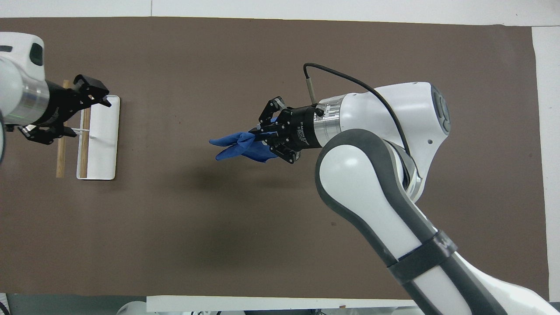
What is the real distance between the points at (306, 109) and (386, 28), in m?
0.560
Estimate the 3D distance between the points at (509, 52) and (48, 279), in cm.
145.3
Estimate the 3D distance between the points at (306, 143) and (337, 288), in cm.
50.9
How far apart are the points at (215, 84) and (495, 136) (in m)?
0.815
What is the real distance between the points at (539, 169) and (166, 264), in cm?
107.5
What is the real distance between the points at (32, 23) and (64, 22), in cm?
9.5
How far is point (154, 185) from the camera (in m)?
0.839
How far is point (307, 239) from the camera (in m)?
0.835
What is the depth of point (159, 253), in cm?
82.1
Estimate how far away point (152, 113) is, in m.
0.854
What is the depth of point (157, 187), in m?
0.841
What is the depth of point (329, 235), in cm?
83.9
